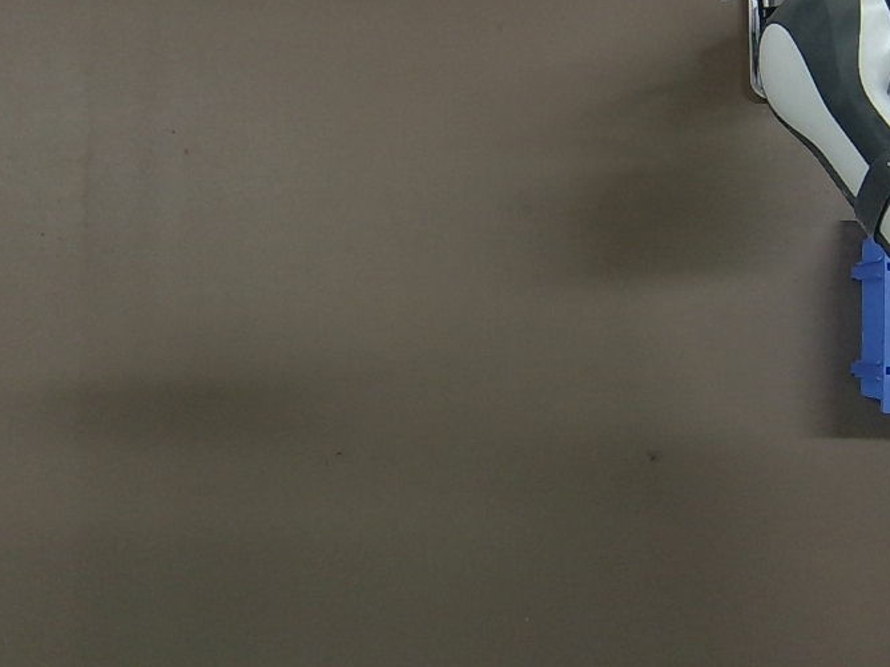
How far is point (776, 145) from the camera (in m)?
0.863
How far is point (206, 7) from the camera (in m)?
0.877
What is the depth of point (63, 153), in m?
0.852
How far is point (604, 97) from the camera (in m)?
0.869
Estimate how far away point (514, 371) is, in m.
0.843
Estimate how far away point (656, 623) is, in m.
0.820
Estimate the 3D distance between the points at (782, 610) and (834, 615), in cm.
4.7
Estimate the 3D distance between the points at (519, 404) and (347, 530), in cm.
19.4
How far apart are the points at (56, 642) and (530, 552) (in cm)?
42.9
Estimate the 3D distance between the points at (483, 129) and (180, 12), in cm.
31.3
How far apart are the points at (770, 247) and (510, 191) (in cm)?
24.9
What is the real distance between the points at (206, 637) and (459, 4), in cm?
62.9
